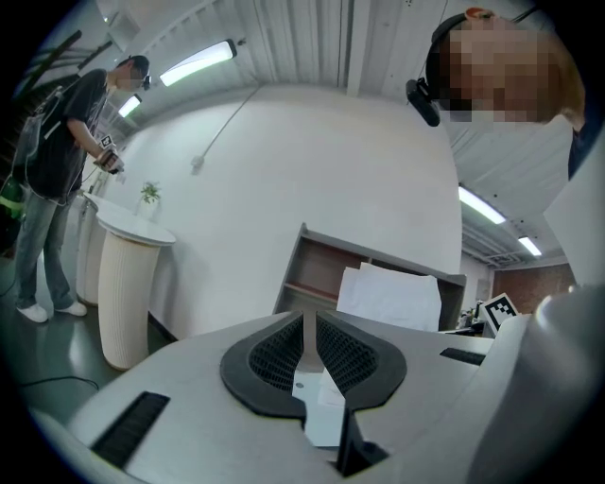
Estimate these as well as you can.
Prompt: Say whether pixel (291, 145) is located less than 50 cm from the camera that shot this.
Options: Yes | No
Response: No

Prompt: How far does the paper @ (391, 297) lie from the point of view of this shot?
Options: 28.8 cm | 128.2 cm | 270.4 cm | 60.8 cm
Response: 28.8 cm

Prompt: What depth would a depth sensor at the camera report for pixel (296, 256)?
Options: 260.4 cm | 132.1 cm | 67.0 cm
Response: 67.0 cm

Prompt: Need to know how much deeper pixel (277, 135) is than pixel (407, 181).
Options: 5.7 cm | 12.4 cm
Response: 12.4 cm

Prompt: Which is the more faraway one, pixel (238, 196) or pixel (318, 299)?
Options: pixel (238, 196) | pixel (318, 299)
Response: pixel (238, 196)

